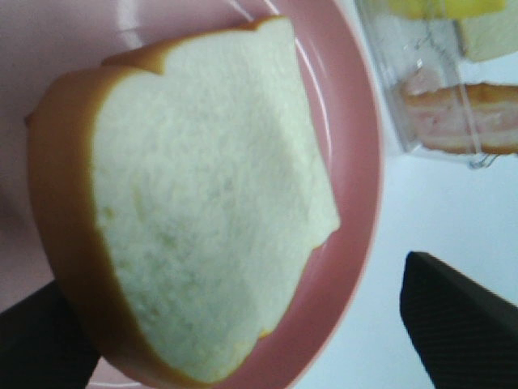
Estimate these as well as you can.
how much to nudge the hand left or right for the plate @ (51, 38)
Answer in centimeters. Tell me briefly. About 6.9 cm to the left.
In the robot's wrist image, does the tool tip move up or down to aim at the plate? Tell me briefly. Up, in the image.
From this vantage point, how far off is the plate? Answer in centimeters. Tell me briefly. Roughly 13.6 cm from the viewpoint.
